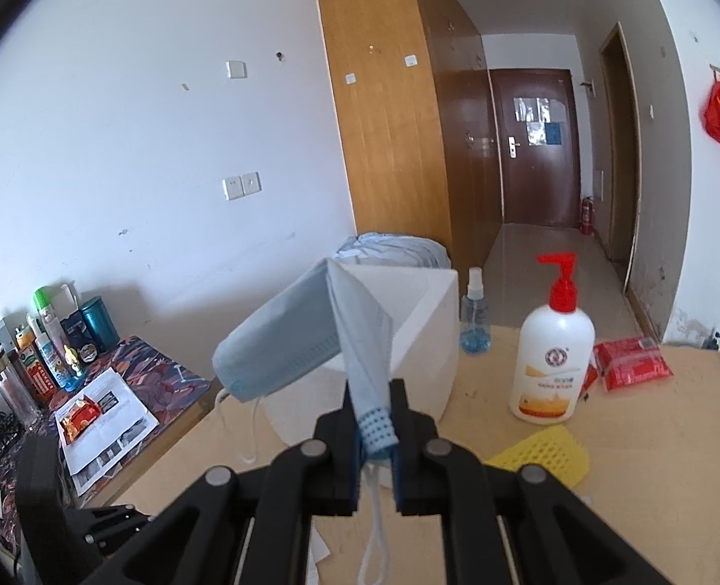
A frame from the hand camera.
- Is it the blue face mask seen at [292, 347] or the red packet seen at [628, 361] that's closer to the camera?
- the blue face mask
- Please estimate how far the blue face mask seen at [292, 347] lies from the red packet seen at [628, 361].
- 41.2 centimetres
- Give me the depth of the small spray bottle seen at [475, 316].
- 41.4 centimetres
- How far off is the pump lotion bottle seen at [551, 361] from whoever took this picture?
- 25.1 centimetres
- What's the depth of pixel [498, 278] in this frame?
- 227.8 centimetres
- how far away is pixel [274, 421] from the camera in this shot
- 31.7 centimetres
